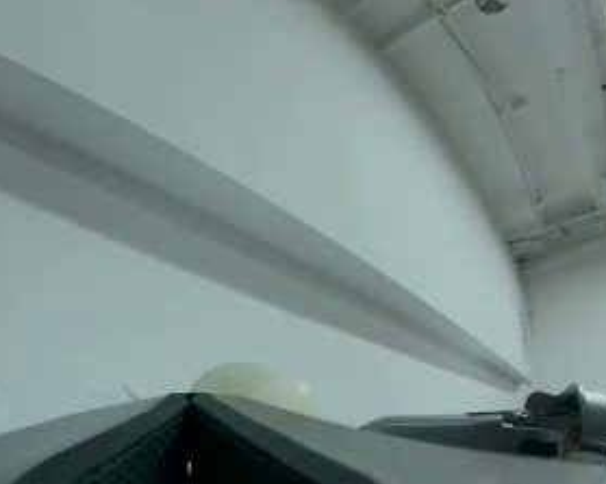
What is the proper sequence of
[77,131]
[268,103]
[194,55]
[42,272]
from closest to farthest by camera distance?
[42,272] → [77,131] → [194,55] → [268,103]

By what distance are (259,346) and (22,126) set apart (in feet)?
2.366

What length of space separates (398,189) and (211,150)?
36.52 inches

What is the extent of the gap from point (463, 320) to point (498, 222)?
2634 mm

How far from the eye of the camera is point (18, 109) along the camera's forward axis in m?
0.417

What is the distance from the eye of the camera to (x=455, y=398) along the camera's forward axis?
5.923 feet

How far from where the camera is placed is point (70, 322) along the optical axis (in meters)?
0.452

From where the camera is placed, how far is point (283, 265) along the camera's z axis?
920 mm

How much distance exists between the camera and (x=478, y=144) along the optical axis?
2.778m

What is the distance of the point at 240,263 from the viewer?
0.798 meters

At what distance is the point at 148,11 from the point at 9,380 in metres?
0.797

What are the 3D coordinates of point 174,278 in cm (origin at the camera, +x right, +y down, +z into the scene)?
(-26.3, 8.0, 64.3)

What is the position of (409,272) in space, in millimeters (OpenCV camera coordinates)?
(375, 105, 1189)

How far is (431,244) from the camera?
1487 millimetres

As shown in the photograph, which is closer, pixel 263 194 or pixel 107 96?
pixel 107 96

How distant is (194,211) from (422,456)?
2.368ft

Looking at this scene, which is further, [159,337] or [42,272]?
[159,337]

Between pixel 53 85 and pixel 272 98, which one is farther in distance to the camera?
pixel 272 98

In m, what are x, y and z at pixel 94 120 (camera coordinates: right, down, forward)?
(-0.349, -0.218, 0.465)

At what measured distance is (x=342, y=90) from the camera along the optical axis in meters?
1.230

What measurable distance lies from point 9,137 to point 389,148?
135.9 centimetres

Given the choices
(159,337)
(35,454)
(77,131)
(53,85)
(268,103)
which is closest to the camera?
(35,454)

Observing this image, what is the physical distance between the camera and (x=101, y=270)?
1.703 feet
